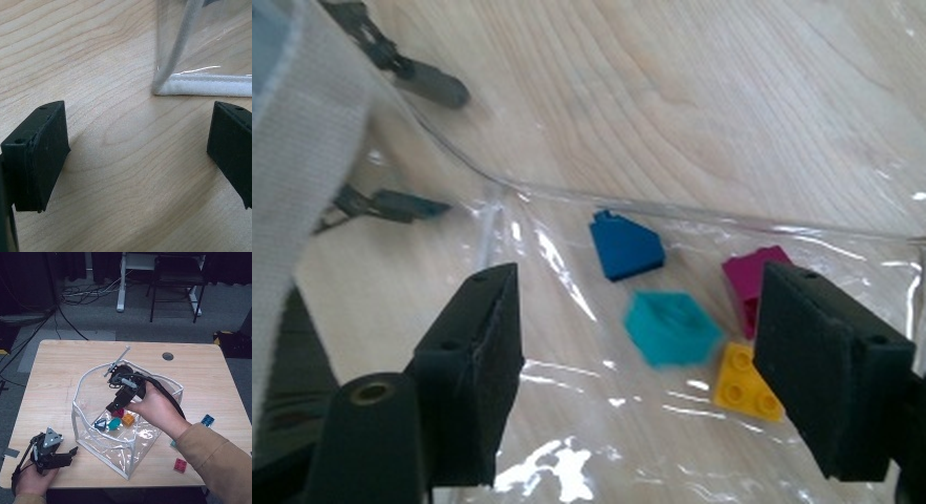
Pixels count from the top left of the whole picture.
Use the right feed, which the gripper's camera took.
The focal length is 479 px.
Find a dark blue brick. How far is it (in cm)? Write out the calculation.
Location: (626, 243)
Edges: (619, 216), (637, 272)
Apparent span = sqrt((637 - 619)^2 + (272 - 216)^2) = 59 px
True span ≈ 2.9 cm
Depth = focal length * true span / apparent span = 479 * 2.9 / 59 = 23.5 cm
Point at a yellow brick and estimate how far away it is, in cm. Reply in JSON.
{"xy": [742, 384], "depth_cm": 22.8}
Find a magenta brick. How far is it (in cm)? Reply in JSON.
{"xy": [749, 272], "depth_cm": 23.6}
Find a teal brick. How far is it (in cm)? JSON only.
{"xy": [672, 327], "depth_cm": 23.8}
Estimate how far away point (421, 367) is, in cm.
7.0
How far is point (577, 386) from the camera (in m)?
0.258
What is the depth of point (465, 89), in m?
0.273
